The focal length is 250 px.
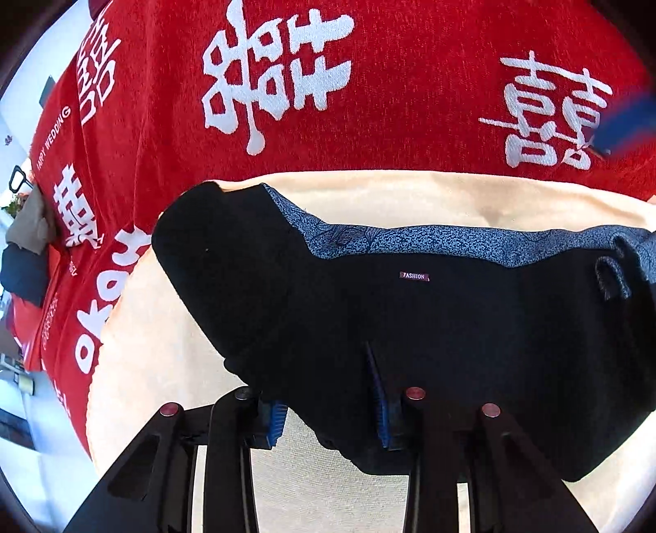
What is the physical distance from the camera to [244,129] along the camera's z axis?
0.251 m

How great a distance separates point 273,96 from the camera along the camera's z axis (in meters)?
0.220

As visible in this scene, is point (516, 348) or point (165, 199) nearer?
point (516, 348)

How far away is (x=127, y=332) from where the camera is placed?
253 mm

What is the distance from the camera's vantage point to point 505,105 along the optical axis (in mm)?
172

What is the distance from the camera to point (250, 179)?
0.297m

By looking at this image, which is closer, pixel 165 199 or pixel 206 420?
pixel 206 420

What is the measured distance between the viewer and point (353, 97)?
0.210 m

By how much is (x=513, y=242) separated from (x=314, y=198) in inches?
8.34

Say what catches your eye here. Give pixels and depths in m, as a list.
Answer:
- cream sheet (163, 328): 0.244 m

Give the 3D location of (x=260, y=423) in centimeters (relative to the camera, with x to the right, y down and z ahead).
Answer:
(-2.2, 4.7, 7.0)

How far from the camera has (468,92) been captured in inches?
7.03

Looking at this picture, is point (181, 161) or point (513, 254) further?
point (181, 161)

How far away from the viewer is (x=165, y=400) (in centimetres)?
19.9

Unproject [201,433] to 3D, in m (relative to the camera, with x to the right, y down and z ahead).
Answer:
(-0.041, 0.050, 0.062)

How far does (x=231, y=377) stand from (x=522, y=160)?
0.382 metres

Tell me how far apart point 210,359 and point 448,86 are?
36.1 cm

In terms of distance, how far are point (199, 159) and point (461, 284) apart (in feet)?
1.092
